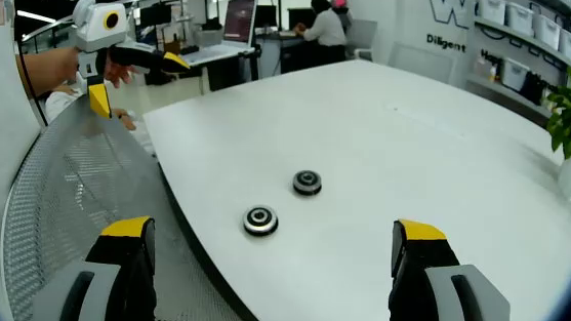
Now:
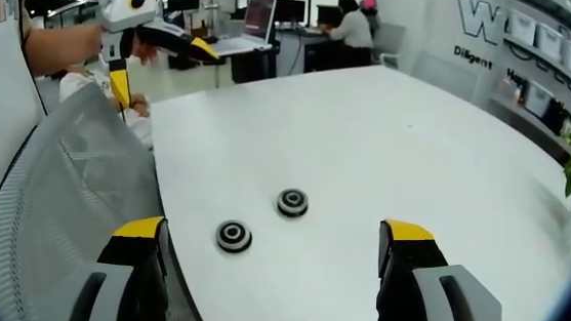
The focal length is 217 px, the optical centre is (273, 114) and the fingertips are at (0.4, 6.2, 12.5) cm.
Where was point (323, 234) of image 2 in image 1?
[341, 208]
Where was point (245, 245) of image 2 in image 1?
[273, 228]
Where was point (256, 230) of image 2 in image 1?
[279, 212]
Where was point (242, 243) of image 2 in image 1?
[270, 226]
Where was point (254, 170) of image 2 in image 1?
[263, 160]
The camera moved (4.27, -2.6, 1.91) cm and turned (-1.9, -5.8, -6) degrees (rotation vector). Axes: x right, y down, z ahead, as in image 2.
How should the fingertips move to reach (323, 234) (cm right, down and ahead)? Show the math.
In image 1: (341, 208)
Lens distortion: noticeable, but triangulation still works here
Corrected for the turn = (341, 208) rotated by (1.9, 5.8, 6) degrees = (355, 211)
Disparity in x = 355 − 323 = 32 px
Pixels from centre = 355 − 273 = 82 px
Depth = (focal length × move right − pixels from centre × move ahead) / disparity = (217 × 4.27 − 82 × 1.91) / 32 = (926.59 − 156.62) / 32 = 769.97 / 32 = 24.1 cm
Right of the camera ≈ 6.3 cm
Down from the camera ≈ 15.3 cm
Offset = (right, down, depth) − fingertips = (6.3, 15.3, 24.1) − (0.4, 6.2, 12.5) = (5.9, 9.1, 11.6) cm
Between the fingers? no
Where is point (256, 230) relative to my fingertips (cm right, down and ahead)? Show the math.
In image 1: (279, 212)
Lens distortion: noticeable, but triangulation still works here
Corrected for the turn = (279, 212) rotated by (1.9, 5.8, 6) degrees = (291, 205)
Disparity in x = 291 − 256 = 35 px
Pixels from centre = 291 − 273 = 18 px
Depth = (focal length × move right − pixels from centre × move ahead) / disparity = (217 × 4.27 − 18 × 1.91) / 35 = (926.59 − 34.38) / 35 = 892.21 / 35 = 25.5 cm
Right of the camera ≈ -2.2 cm
Down from the camera ≈ 15.2 cm
Offset = (right, down, depth) − fingertips = (-2.2, 15.2, 25.5) − (0.4, 6.2, 12.5) = (-2.6, 9.0, 13.0) cm
Between the fingers? no
